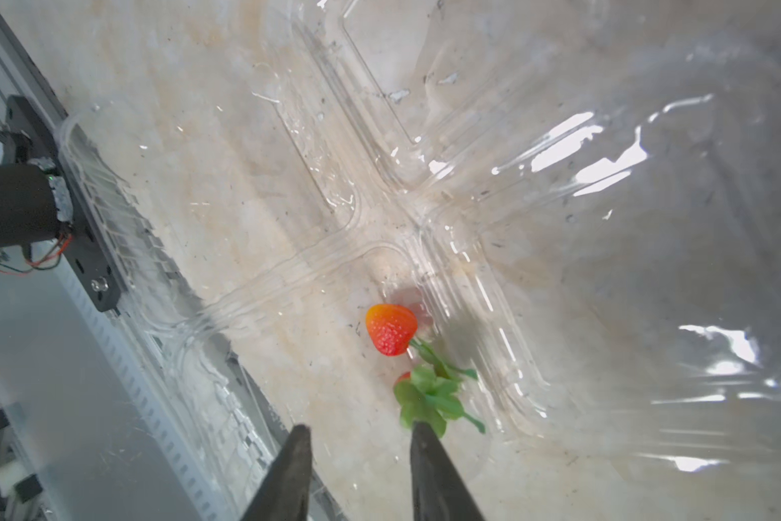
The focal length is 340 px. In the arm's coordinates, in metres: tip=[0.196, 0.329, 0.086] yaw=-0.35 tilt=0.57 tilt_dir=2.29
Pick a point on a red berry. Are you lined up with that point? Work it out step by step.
Red berry: pixel (390, 328)
Spot straight below the gripper: (442, 320)
Error right in the picture ≈ -0.017 m
Error up in the picture ≈ 0.000 m
Picture right, in the arm's axes = (cos(yaw), sin(yaw)) = (cos(-0.35), sin(-0.35)) = (0.939, -0.343)
Picture up, in the arm's axes = (-sin(yaw), cos(yaw)) = (0.343, 0.939)
Move = error right × picture right + error up × picture up = -0.017 × (0.939, -0.343) + 0.000 × (0.343, 0.939) = (-0.016, 0.006) m
New position = tip + move = (0.196, 0.329) + (-0.016, 0.006) = (0.180, 0.335) m
Distance to move = √((-0.016)² + 0.006²) = 0.017 m
Lined up (within 0.02 m)? 0.017 < 0.02, so yes
